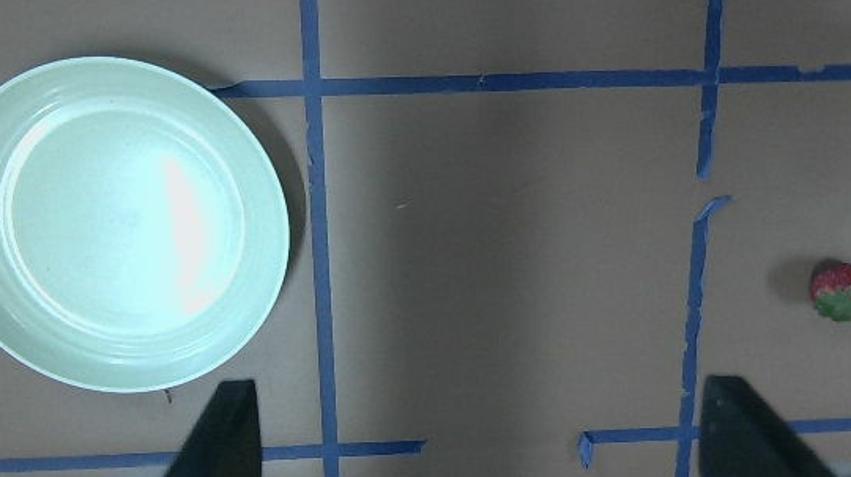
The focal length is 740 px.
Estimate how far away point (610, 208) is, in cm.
45.9
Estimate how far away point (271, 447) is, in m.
0.485
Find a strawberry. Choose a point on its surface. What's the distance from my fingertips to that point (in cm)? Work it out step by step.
Where the fingertips would meet: at (478, 396), depth: about 15.9 cm
Strawberry: at (839, 292), depth: about 45.1 cm
Ahead = object depth - fingertip depth = 45.1 - 15.9 = 29.2 cm
Right of the fingertips: about 24.2 cm
Down from the fingertips: about 0.7 cm
Straight-line distance = sqrt(ahead^2 + right^2 + down^2) = sqrt(29.2^2 + 24.2^2 + 0.7^2) = 37.9 cm
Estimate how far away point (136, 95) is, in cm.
41.8
